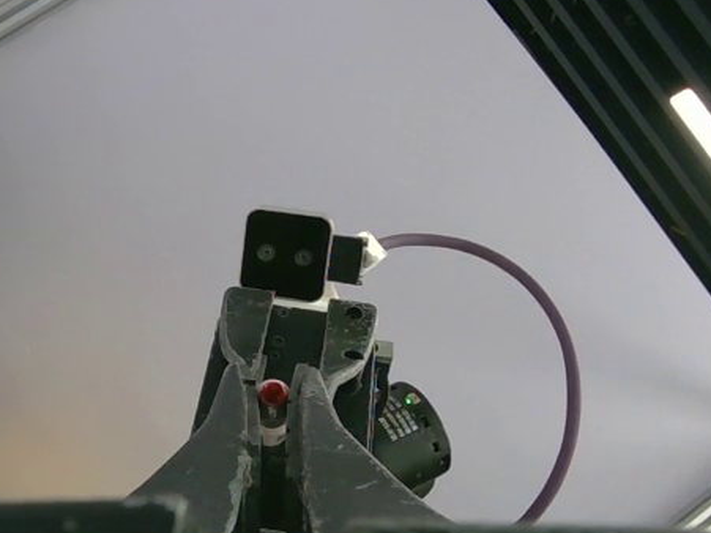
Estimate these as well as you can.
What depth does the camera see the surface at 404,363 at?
Around 86.4cm.
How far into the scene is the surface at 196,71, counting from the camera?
Around 87.5cm.
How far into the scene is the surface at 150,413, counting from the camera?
Around 79.6cm.
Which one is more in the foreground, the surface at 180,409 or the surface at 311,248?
The surface at 311,248.
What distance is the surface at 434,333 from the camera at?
Around 87.6cm.
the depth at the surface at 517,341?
Around 89.3cm.
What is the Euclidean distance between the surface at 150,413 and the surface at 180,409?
Around 3.6cm.
